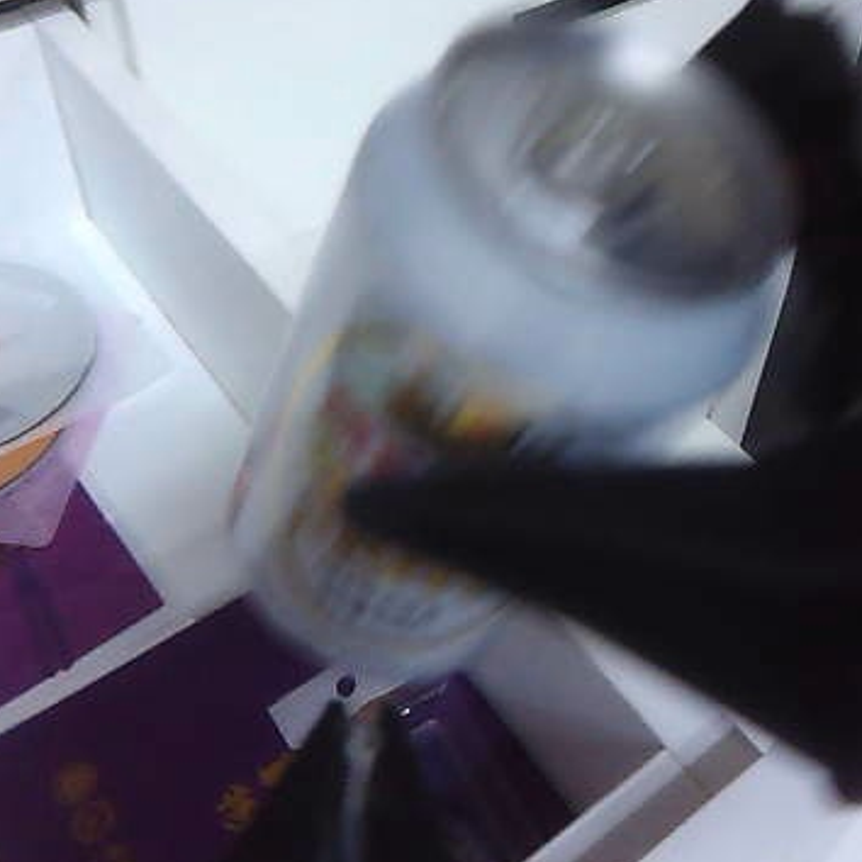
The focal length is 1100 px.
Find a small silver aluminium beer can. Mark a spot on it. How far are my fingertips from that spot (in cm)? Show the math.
Where the fingertips would meet: at (360, 740), depth: about 9.5 cm
Small silver aluminium beer can: at (558, 234), depth: about 14.2 cm
Ahead = object depth - fingertip depth = 14.2 - 9.5 = 4.7 cm
Right of the fingertips: about 2.1 cm
Down from the fingertips: about -4.6 cm
Total distance = sqrt(ahead^2 + right^2 + down^2) = sqrt(4.7^2 + 2.1^2 + (-4.6)^2) = 6.9 cm
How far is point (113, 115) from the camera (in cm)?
45.4
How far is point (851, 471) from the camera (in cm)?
15.1
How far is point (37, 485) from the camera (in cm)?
44.8
